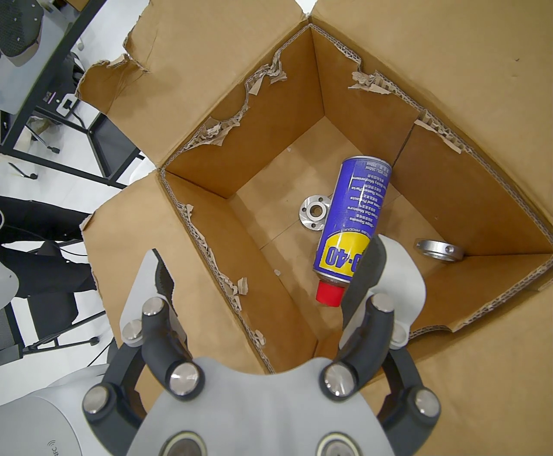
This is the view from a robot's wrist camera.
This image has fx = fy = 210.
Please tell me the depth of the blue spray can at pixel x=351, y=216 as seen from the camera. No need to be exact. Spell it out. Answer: twenty-six centimetres
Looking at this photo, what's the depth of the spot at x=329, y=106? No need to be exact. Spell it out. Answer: thirty centimetres
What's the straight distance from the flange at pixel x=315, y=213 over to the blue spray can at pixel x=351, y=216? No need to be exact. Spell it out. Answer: eight centimetres
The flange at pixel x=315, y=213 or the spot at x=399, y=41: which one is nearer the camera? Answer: the spot at x=399, y=41
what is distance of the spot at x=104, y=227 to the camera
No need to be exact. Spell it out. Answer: twenty-four centimetres
